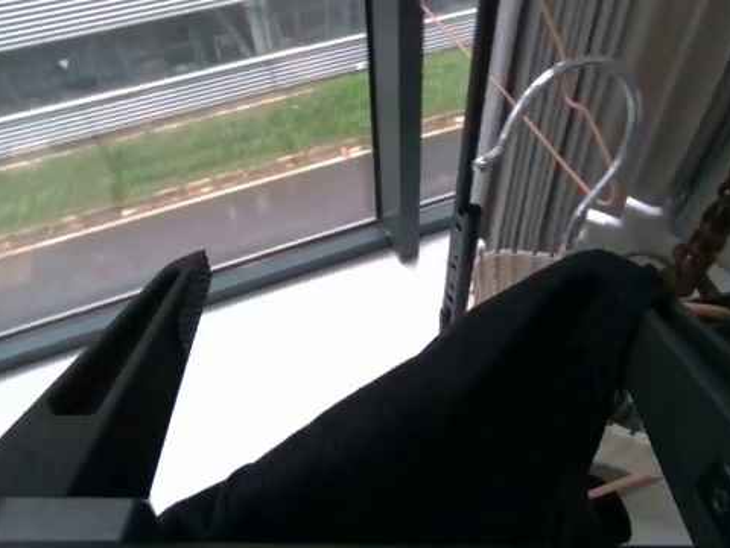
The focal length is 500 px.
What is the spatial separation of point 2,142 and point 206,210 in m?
0.50

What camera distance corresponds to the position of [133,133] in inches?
47.33

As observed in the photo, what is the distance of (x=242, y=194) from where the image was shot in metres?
1.44

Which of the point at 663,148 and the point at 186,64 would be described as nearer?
the point at 186,64

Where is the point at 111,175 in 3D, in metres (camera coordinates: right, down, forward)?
(-0.652, -0.251, 1.252)

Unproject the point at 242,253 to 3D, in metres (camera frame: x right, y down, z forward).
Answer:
(-0.398, -0.064, 1.590)

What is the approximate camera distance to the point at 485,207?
4.895 ft

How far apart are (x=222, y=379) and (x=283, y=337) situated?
0.694 ft

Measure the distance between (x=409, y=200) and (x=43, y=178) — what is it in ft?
3.17

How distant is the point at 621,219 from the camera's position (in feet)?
5.77

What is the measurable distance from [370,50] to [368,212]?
0.54 meters

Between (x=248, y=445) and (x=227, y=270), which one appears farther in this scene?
(x=227, y=270)

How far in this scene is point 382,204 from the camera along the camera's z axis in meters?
1.65

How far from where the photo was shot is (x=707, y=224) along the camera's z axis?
4.064ft

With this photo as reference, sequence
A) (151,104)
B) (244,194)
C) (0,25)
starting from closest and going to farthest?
(0,25)
(151,104)
(244,194)

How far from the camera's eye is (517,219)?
1.51 meters

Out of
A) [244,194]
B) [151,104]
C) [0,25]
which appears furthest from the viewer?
[244,194]

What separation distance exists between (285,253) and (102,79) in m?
0.73

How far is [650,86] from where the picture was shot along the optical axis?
138.3 centimetres

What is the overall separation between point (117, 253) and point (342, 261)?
0.69 metres

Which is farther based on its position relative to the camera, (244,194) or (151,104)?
(244,194)

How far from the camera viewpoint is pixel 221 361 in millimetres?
1420

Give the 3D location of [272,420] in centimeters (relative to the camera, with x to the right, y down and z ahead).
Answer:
(-24.4, 38.7, 129.2)
